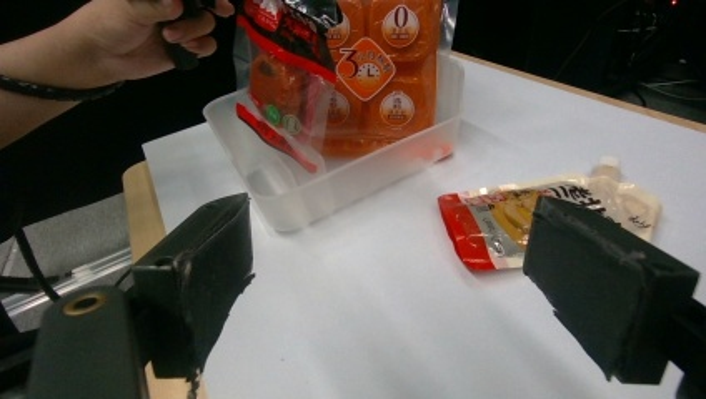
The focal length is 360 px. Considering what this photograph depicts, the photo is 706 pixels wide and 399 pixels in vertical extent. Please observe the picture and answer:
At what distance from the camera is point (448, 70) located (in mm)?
364

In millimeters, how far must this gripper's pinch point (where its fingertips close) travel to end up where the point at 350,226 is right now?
217

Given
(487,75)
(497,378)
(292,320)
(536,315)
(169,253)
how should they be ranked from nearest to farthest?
(169,253) → (497,378) → (536,315) → (292,320) → (487,75)

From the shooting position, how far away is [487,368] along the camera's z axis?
21.8 centimetres

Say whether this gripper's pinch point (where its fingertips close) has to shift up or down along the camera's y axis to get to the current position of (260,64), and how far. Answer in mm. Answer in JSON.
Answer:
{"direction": "up", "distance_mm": 118}

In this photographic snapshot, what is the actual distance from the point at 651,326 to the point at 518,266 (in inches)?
8.35

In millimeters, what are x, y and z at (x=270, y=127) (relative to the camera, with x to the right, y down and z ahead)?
(-72, -63, 320)

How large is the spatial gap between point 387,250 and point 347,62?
0.649ft

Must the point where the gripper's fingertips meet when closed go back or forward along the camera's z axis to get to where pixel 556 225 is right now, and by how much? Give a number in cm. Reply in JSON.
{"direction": "back", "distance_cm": 3.3}

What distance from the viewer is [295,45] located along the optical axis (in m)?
0.269

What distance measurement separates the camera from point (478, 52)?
1595 millimetres

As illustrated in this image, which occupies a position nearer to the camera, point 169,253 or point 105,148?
point 169,253

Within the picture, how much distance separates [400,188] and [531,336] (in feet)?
0.580

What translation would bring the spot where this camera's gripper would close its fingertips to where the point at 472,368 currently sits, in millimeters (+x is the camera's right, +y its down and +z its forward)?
(64, 97, 107)

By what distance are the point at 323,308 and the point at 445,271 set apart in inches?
3.77

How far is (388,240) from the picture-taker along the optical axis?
0.310 meters

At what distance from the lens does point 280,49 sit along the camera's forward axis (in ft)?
0.905

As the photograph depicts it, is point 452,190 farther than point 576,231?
Yes

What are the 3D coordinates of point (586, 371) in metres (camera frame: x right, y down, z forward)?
(0.136, 0.100, 0.208)

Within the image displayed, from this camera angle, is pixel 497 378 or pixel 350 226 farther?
pixel 350 226

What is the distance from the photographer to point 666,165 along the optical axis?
12.94 inches

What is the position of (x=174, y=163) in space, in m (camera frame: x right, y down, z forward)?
(-0.229, -0.045, 0.465)

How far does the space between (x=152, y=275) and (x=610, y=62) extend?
5.987ft

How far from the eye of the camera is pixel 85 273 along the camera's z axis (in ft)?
4.191

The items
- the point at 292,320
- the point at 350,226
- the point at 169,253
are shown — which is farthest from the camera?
the point at 350,226

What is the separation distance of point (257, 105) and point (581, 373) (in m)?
0.308

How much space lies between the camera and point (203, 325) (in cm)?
7.0
